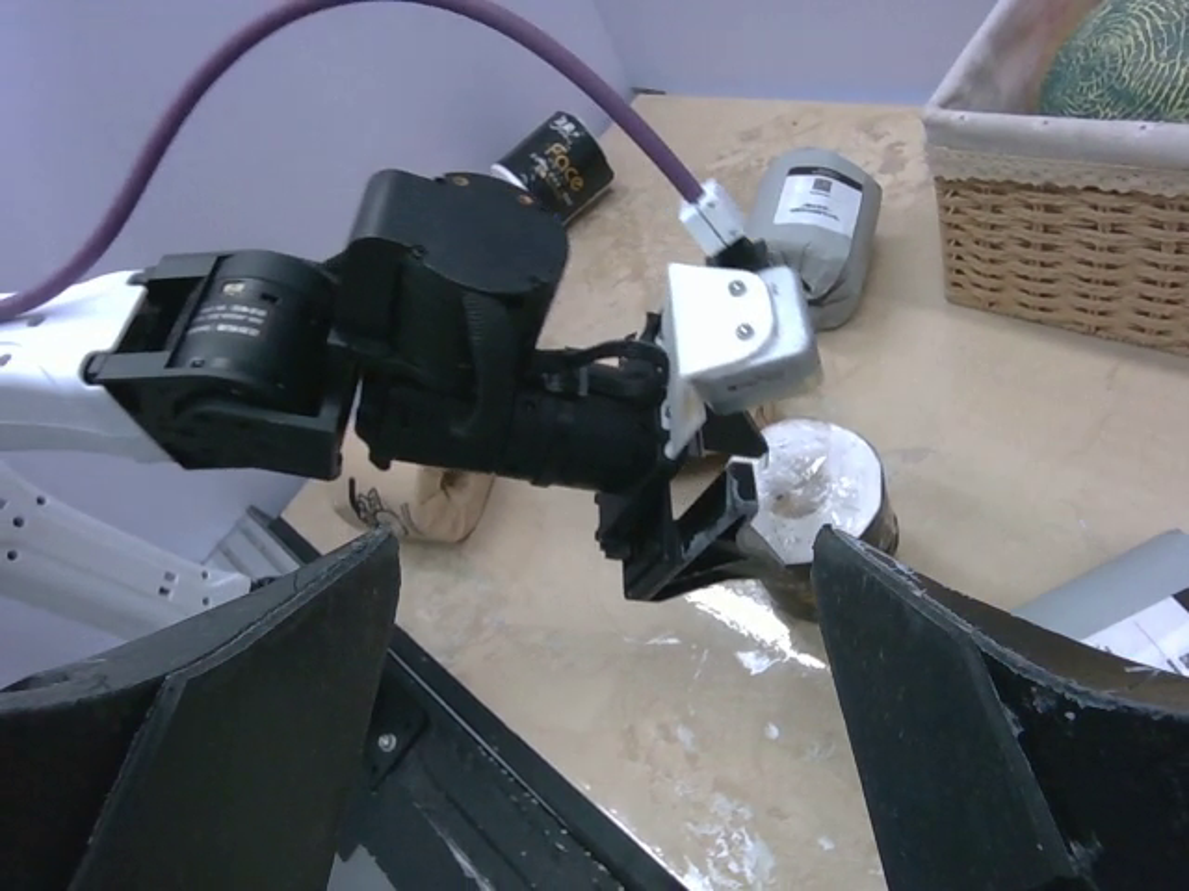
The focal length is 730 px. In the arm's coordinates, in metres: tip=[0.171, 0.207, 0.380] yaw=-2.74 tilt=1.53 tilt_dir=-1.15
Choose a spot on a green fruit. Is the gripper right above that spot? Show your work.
Green fruit: pixel (1121, 69)
Spot straight below the gripper: (874, 841)
Error right in the image: about 0.231 m
Error up in the image: about 0.330 m
Image right, in the arm's axes = (cos(yaw), sin(yaw)) = (cos(-2.74), sin(-2.74)) = (-0.920, -0.391)
Image up, in the arm's axes = (-sin(yaw), cos(yaw)) = (0.391, -0.920)
Move = error right * image right + error up * image up = 0.231 * (-0.920, -0.391) + 0.330 * (0.391, -0.920) = (-0.083, -0.394) m
Target = tip + move = (0.171, 0.207) + (-0.083, -0.394) = (0.088, -0.187) m
Length of the move = sqrt((-0.083)^2 + (-0.394)^2) = 0.403 m
Lined up (within 0.02 m)? 0.403 >= 0.02, so no
